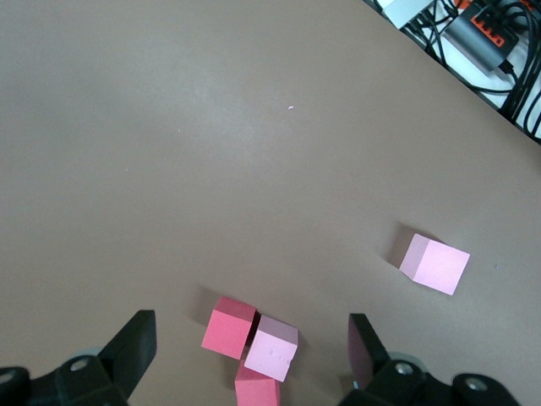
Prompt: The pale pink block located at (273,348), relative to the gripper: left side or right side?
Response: My answer: right.

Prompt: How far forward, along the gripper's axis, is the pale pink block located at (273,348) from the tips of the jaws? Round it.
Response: 29 centimetres along the approach axis.

